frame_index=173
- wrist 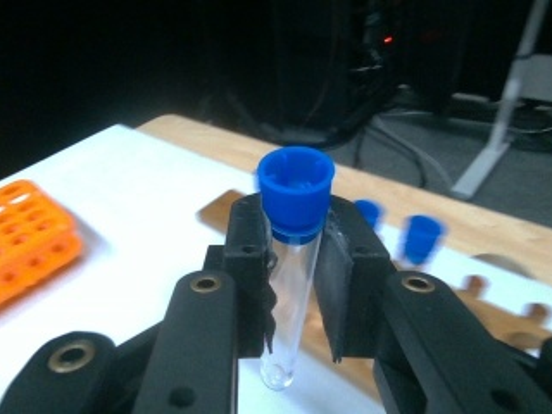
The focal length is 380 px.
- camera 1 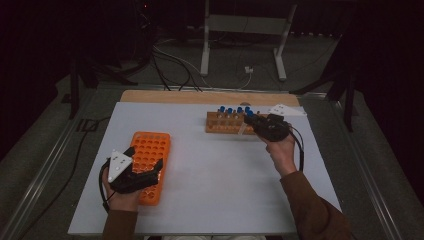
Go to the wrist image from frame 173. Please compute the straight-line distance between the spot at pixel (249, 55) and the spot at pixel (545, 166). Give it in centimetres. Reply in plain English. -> approx 122.8 centimetres
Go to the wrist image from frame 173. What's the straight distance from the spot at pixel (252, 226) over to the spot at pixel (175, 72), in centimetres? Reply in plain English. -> About 157.0 centimetres, straight-line.
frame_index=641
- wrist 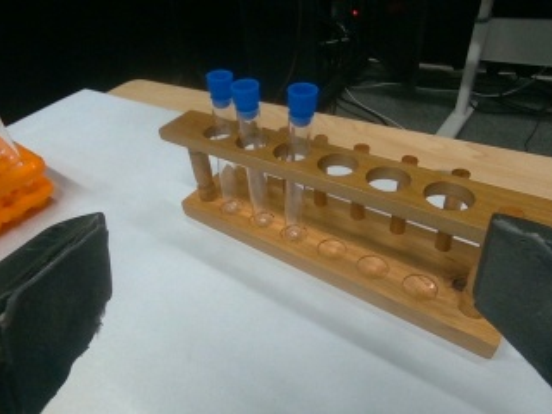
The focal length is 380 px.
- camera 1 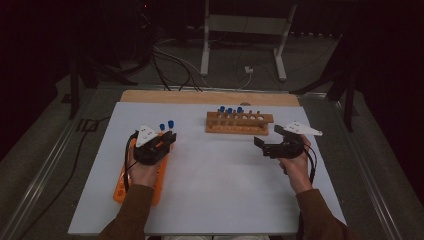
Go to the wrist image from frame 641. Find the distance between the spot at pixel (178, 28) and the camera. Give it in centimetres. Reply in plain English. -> The camera is 144.0 centimetres from the spot at pixel (178, 28).
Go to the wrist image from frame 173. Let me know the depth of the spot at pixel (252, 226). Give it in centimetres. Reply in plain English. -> It's roughly 8.0 centimetres from the lens.
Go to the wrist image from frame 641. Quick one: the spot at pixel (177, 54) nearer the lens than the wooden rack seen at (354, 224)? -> No.
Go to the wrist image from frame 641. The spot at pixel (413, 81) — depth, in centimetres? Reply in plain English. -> Maybe 157.5 centimetres.
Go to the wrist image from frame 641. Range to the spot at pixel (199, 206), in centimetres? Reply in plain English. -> The camera is 31.0 centimetres from the spot at pixel (199, 206).
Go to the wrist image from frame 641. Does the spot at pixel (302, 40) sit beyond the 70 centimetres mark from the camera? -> Yes.
